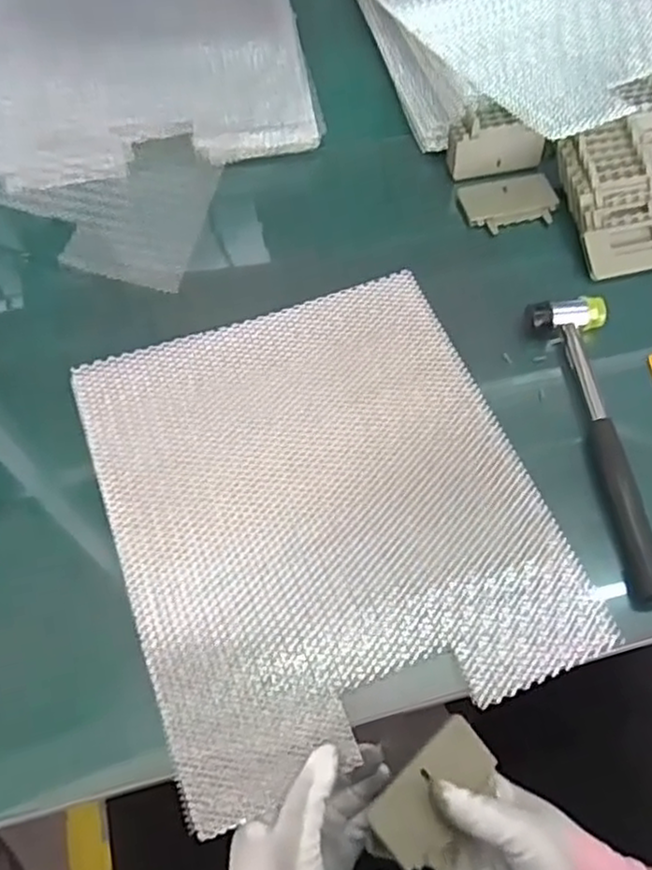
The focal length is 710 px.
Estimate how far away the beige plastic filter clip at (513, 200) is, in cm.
63.9
